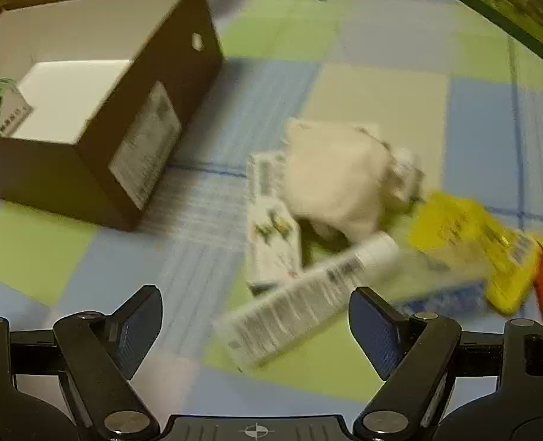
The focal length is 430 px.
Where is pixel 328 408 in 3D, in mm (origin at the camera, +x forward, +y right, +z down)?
(275, 38, 126)

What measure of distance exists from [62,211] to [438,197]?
34.8 centimetres

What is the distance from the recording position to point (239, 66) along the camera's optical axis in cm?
50.3

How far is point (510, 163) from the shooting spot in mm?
365

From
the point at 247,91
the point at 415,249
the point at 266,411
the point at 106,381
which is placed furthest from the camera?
the point at 247,91

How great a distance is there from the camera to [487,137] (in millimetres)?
386

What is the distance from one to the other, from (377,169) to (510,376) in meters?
0.26

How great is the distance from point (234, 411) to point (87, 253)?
0.20 meters

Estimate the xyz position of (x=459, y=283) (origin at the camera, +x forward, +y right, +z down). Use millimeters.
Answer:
(256, 117, 40)

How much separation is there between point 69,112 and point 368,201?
1.289 feet

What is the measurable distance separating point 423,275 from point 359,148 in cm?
11.0

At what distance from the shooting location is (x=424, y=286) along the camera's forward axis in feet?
0.85

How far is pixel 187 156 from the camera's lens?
430 mm

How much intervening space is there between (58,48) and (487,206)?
1.917 feet

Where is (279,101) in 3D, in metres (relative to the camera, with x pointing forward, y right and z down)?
(0.456, 0.009, -0.126)

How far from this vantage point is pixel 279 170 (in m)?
0.36

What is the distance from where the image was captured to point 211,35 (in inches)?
17.96

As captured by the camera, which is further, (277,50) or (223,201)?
(277,50)

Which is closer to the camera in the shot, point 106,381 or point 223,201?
point 106,381

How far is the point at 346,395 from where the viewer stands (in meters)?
0.28

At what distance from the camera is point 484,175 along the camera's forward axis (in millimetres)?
364

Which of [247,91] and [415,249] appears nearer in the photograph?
[415,249]

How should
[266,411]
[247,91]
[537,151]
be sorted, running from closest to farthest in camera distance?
1. [266,411]
2. [537,151]
3. [247,91]
